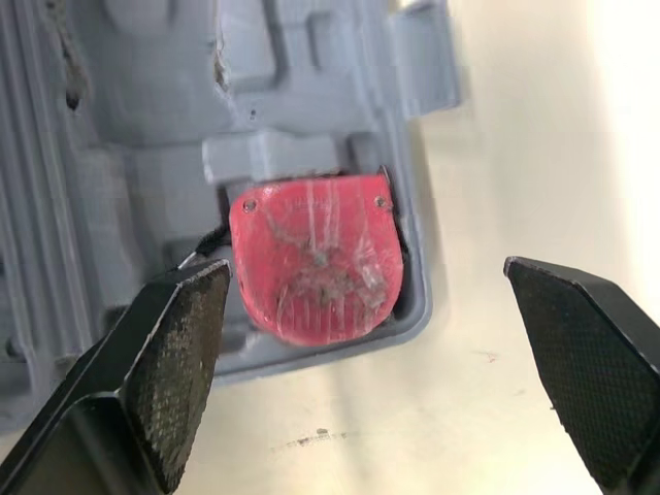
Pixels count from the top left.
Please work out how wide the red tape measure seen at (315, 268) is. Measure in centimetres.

5.9 cm or so.

